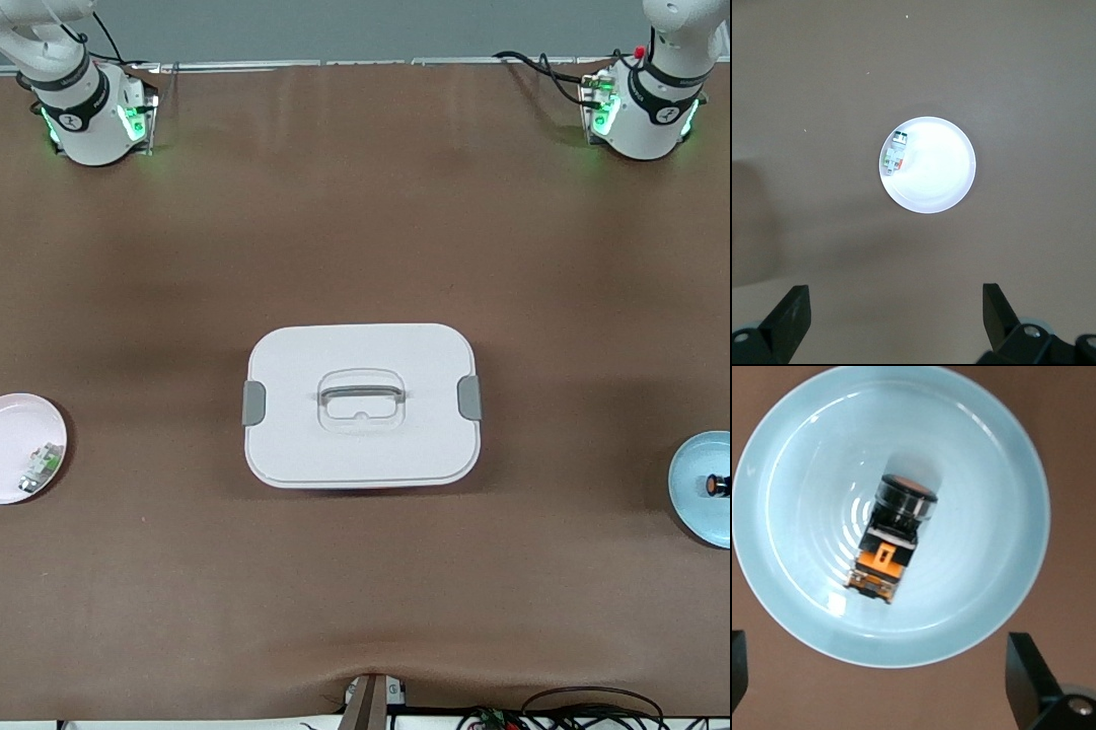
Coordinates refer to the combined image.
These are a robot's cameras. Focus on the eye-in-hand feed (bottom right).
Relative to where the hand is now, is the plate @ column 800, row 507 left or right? Left
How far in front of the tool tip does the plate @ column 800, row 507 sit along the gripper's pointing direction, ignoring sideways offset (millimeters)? 108 mm
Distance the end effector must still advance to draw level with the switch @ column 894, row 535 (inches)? 3.0 in
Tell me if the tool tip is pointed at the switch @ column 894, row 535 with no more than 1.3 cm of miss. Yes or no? No
